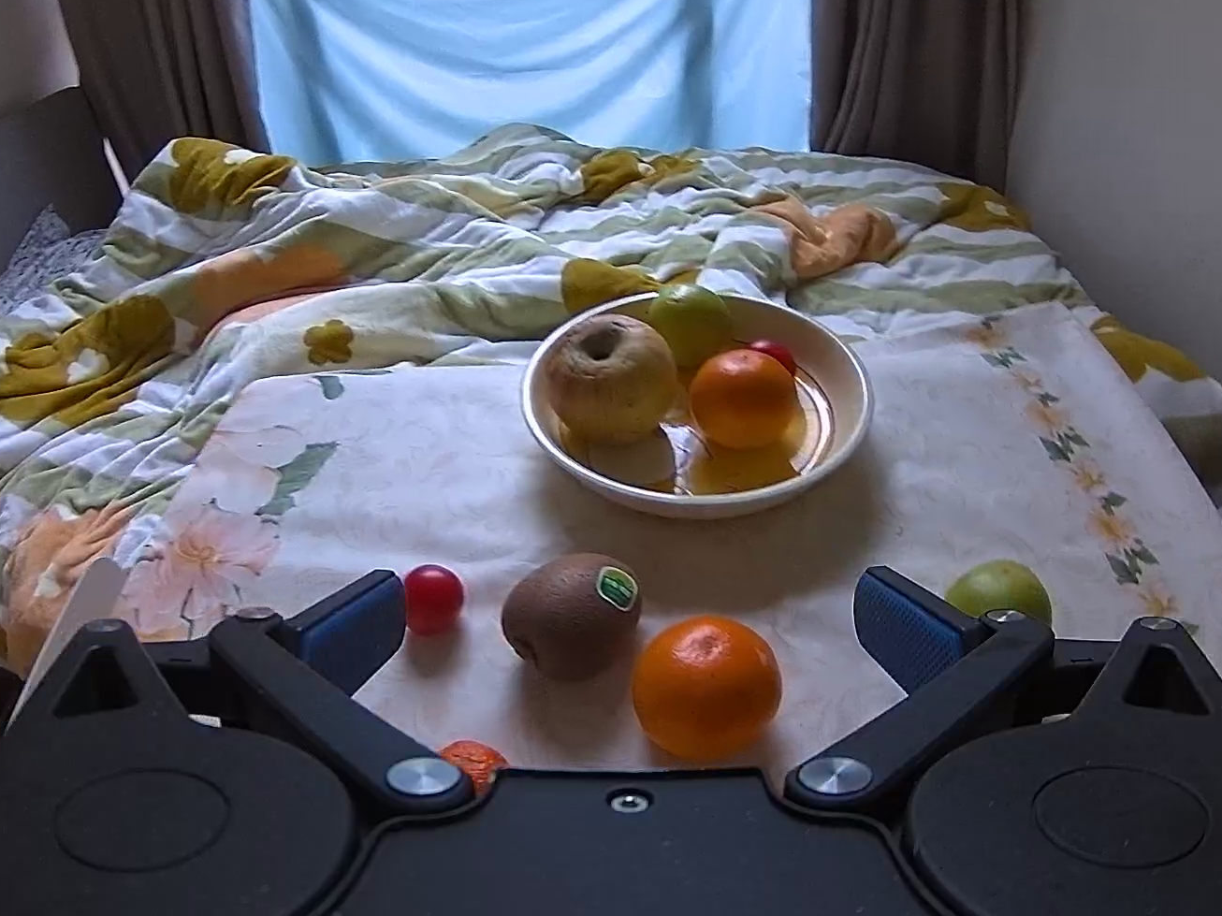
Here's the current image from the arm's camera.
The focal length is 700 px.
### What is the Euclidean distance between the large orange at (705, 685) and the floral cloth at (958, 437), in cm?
They're about 24.3 centimeters apart.

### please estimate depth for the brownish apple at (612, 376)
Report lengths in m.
I'd say 0.349 meters.

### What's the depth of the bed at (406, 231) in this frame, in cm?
The bed at (406, 231) sits about 95.6 centimeters away.

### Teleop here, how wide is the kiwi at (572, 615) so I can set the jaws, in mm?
Probably around 57 millimeters.

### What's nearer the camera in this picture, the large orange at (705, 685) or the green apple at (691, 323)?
The nearer one is the large orange.

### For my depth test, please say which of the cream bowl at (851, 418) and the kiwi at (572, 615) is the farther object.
The farther one is the cream bowl.

